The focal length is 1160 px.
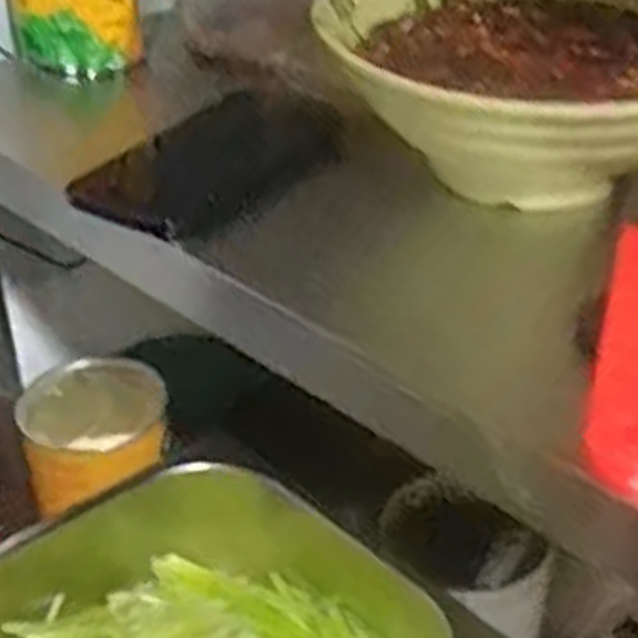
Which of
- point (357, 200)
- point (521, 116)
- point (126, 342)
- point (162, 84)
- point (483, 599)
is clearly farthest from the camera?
point (126, 342)

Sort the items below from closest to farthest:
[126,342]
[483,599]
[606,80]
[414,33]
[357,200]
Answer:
[606,80], [414,33], [357,200], [483,599], [126,342]

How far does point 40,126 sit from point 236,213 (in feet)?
0.64

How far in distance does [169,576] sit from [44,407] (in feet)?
0.56

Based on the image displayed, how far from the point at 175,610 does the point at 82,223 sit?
27.1 cm

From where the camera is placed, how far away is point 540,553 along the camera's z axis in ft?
2.31

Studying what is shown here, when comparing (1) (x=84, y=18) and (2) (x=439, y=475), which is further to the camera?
(2) (x=439, y=475)

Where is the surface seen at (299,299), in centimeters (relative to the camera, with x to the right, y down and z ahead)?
(-1.1, -1.1, 64.5)

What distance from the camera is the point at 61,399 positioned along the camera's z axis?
2.728 ft

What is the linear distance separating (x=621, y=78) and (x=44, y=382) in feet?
1.53

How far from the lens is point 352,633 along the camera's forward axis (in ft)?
2.29

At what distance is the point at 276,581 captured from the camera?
2.462 ft

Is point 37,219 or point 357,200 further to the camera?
point 37,219

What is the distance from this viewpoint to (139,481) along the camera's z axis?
73.6cm

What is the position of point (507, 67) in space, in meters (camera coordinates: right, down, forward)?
(0.088, -0.117, 0.541)

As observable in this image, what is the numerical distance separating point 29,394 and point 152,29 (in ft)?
0.87

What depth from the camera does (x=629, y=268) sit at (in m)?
0.48

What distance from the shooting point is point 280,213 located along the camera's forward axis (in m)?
0.63

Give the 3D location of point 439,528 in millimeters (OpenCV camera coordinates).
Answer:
(82, 142, 777)

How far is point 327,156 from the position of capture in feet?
2.08

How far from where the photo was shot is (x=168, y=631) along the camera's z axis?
63.9cm

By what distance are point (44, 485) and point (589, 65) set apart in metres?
0.45

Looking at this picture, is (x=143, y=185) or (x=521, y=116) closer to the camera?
(x=521, y=116)
